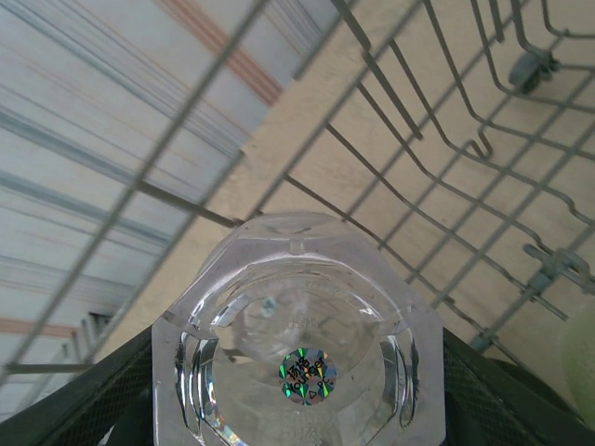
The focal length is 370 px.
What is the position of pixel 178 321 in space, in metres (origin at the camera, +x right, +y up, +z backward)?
(-0.026, -0.023, -0.083)

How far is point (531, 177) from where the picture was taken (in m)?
0.29

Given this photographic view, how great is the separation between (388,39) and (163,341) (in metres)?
0.45

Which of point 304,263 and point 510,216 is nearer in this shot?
point 304,263

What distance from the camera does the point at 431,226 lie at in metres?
0.33

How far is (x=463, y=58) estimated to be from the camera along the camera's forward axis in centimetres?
36.6

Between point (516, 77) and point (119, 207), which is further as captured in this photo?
point (119, 207)

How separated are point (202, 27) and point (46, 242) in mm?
368

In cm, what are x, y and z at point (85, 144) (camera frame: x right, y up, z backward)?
(-27.1, 9.9, -47.1)

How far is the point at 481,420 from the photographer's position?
0.07 m

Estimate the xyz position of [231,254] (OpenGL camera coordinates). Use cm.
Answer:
(-1.5, -0.8, -8.8)

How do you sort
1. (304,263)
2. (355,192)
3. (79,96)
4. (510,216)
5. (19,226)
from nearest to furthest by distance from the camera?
(304,263), (510,216), (355,192), (79,96), (19,226)

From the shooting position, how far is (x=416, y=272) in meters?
0.32

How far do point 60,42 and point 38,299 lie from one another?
38.1cm

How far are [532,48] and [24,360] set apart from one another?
0.81 m

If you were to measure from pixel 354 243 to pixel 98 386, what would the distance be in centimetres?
5.7

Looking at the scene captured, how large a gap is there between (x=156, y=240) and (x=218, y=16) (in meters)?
0.36

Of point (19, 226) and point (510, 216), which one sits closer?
point (510, 216)

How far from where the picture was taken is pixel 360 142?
1.328ft

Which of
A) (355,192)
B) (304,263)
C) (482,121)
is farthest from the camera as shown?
(355,192)

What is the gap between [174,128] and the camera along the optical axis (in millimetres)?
521

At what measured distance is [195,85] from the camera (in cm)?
50.3

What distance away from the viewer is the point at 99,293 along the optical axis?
61.1 cm
